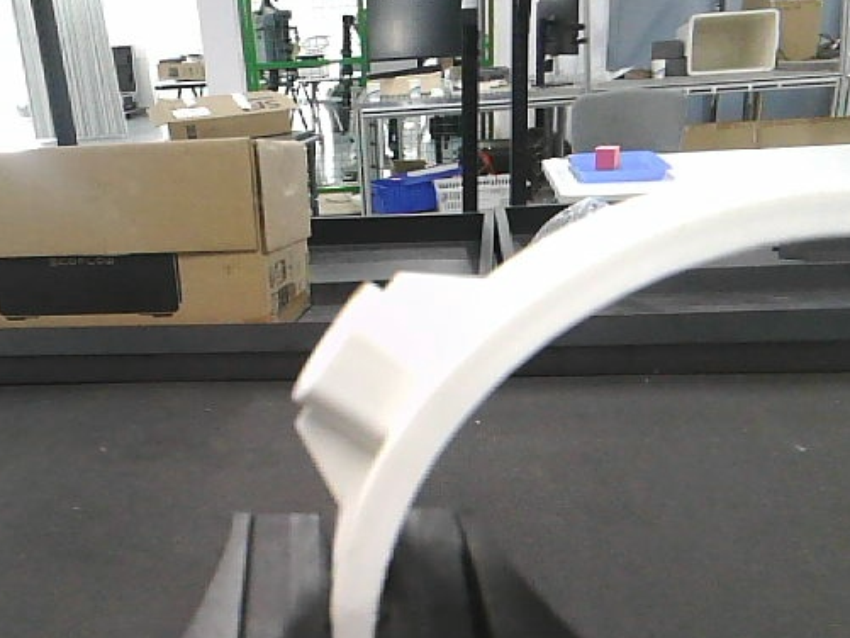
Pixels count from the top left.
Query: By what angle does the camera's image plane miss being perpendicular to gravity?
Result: 69 degrees
